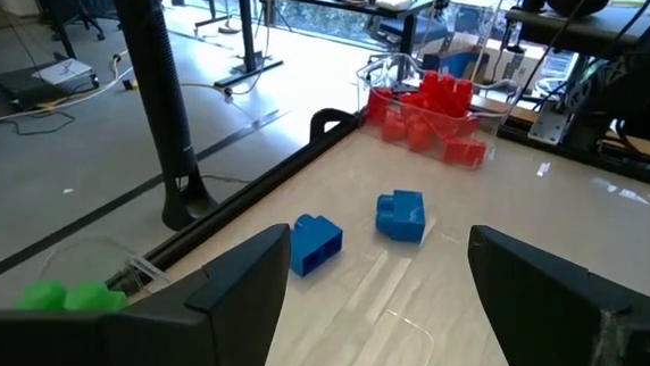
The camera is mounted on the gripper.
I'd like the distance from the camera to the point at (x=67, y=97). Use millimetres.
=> It's 2683 millimetres away.
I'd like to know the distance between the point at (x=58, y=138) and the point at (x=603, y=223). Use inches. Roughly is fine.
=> ~106 inches
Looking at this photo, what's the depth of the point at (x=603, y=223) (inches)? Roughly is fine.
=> It's roughly 19 inches from the lens.
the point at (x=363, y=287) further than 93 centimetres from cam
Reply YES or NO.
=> NO
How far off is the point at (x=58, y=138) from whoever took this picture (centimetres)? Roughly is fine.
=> Around 227 centimetres.
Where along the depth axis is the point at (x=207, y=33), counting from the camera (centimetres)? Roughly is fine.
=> 391 centimetres from the camera.
